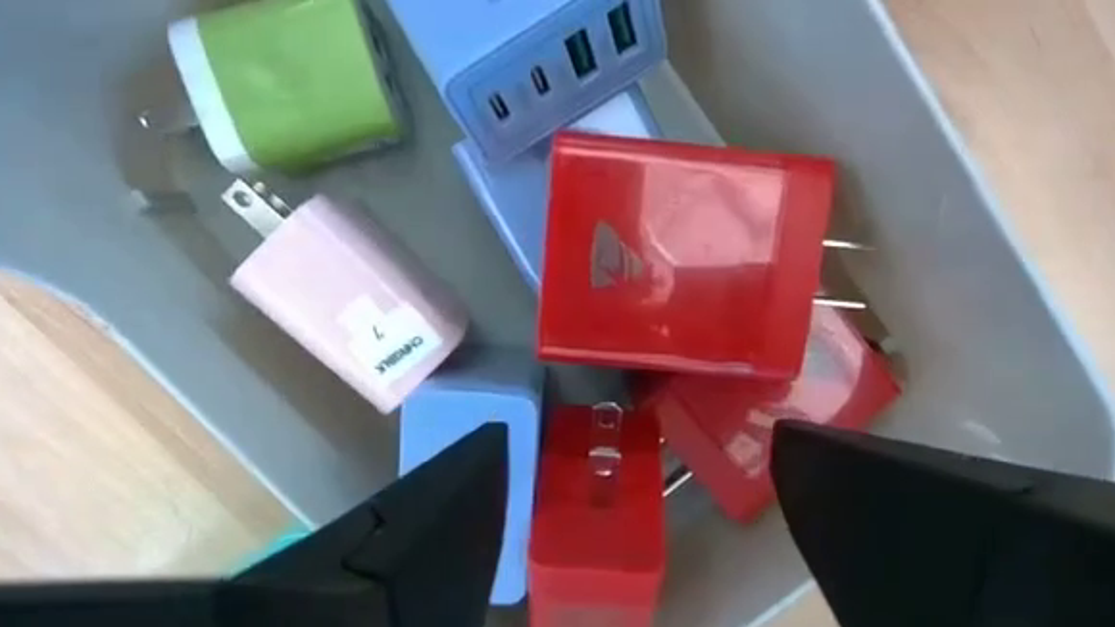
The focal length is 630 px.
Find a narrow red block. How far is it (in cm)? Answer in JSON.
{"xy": [593, 549], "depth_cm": 12.5}
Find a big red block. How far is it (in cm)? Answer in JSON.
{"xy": [687, 260], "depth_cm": 12.1}
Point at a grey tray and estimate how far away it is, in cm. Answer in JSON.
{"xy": [977, 289], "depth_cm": 12.1}
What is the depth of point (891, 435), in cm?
16.0
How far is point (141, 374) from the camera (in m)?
0.174
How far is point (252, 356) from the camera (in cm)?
14.5
